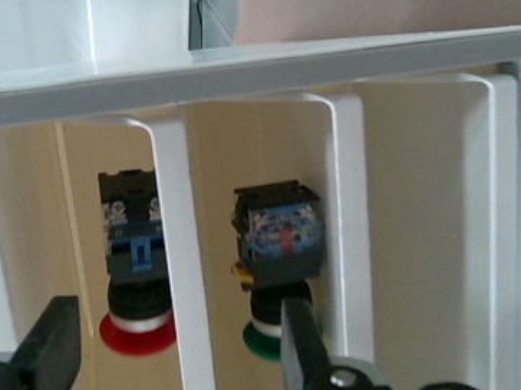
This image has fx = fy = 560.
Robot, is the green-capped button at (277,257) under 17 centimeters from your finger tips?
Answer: Yes.
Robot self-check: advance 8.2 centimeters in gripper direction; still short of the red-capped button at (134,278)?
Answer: No.
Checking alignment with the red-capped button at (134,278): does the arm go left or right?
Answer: Left.
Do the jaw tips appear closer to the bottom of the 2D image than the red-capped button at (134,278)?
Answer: Yes.
